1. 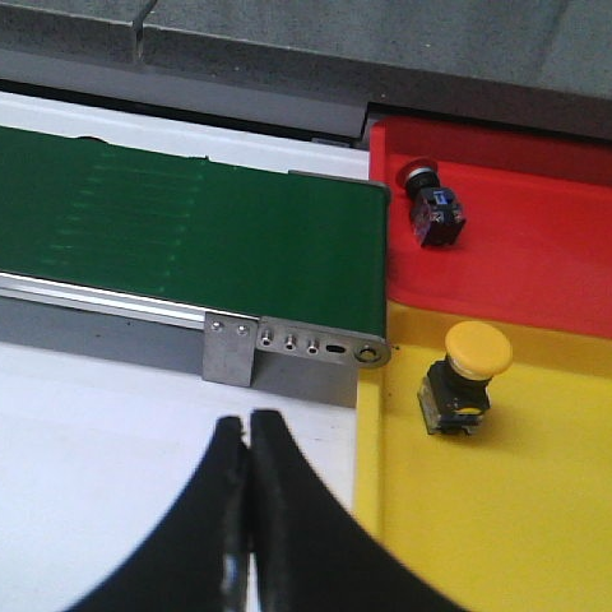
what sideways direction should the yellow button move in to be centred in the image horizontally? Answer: left
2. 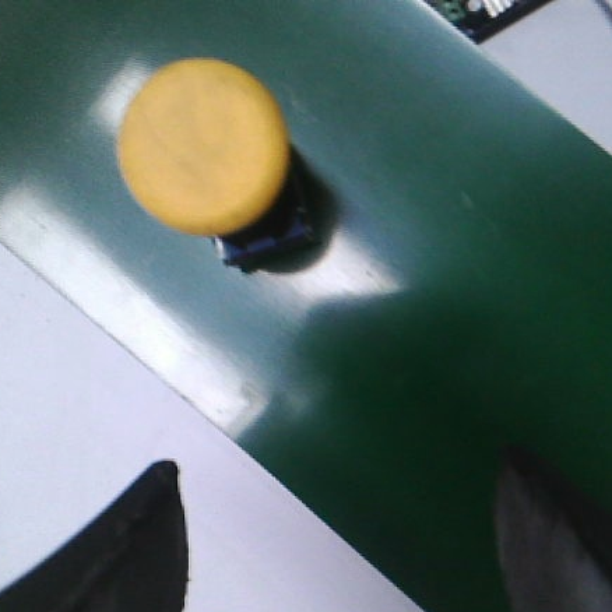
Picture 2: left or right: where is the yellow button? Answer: left
